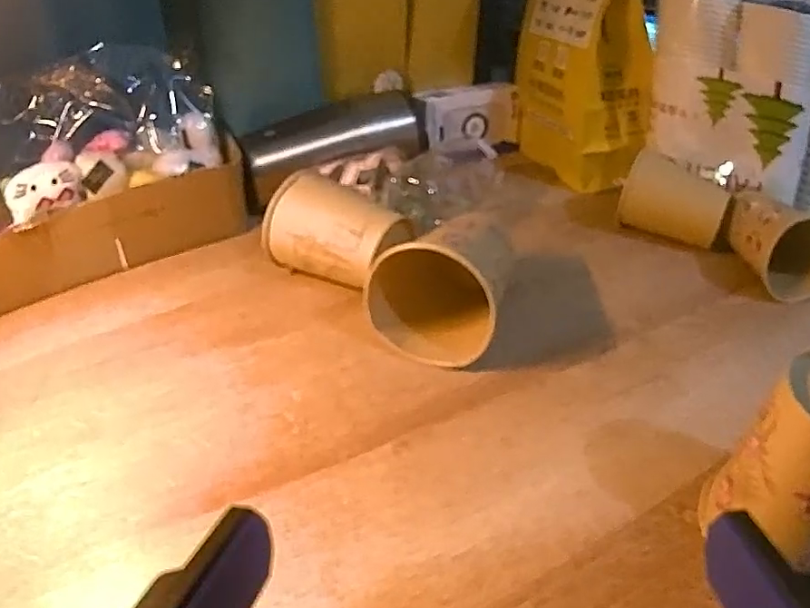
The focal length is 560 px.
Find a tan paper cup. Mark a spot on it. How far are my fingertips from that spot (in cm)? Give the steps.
Where the fingertips would meet: at (480, 508), depth ≈ 13.1 cm
Tan paper cup: at (323, 229), depth ≈ 33.2 cm
Ahead = object depth - fingertip depth = 33.2 - 13.1 = 20.1 cm
Right of the fingertips ≈ -9.9 cm
Down from the fingertips ≈ -11.9 cm
Straight-line distance = sqrt(ahead^2 + right^2 + down^2) = sqrt(20.1^2 + (-9.9)^2 + (-11.9)^2) = 25.4 cm
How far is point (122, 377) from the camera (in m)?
0.29
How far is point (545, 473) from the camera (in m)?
0.25
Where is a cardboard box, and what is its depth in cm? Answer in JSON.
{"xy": [116, 233], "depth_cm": 35.7}
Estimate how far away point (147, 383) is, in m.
0.28
